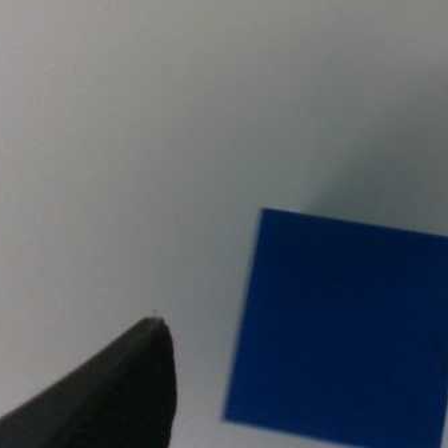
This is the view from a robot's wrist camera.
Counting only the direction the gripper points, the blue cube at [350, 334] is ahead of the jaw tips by 0.018 m.
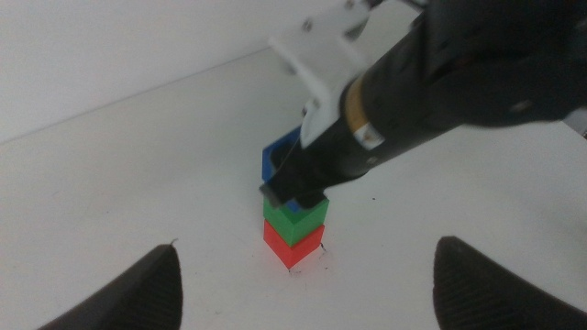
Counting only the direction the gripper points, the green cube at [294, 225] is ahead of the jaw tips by 0.265 m.
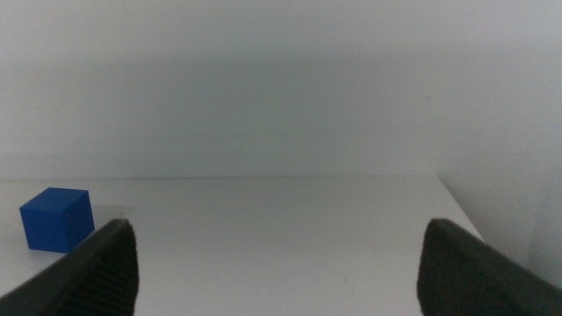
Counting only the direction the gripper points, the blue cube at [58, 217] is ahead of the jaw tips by 0.319 m.
